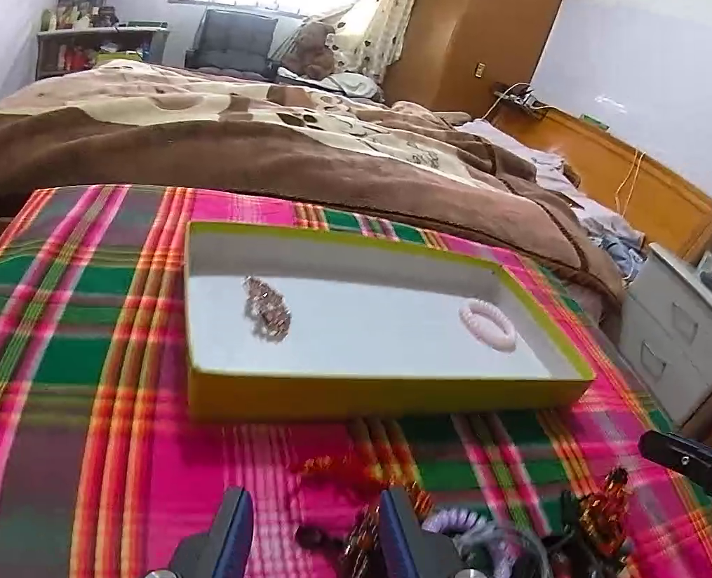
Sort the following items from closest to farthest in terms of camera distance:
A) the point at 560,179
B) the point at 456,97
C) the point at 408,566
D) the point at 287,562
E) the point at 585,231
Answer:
the point at 408,566
the point at 287,562
the point at 585,231
the point at 560,179
the point at 456,97

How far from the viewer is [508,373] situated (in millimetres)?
302

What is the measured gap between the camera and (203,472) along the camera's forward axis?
16.2cm

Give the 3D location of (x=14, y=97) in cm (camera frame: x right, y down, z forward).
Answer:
(-71.2, -48.2, 66.2)

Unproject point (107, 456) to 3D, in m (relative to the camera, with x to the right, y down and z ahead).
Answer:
(-0.106, 0.067, 0.151)

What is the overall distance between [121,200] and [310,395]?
280 millimetres

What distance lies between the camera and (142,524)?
0.13m

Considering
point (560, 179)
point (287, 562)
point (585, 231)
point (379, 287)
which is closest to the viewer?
point (287, 562)

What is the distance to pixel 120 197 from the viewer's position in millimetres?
352

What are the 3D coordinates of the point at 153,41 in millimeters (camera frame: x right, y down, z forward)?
(-1142, -1586, 2108)

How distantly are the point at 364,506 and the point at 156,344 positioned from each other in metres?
0.14

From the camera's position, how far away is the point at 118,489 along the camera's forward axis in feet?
0.46

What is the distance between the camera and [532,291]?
46.2 cm

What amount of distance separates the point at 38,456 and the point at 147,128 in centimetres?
68.1

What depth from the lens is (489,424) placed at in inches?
9.85

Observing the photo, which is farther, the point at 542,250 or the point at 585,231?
the point at 585,231

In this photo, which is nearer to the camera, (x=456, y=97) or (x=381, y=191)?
(x=381, y=191)

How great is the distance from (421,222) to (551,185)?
1.00 metres

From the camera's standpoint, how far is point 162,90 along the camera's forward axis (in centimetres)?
101.0

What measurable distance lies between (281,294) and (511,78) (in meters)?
2.44

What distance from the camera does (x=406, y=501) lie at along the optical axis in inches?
3.94

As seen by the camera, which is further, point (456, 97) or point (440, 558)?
point (456, 97)

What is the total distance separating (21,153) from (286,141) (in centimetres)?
52.0
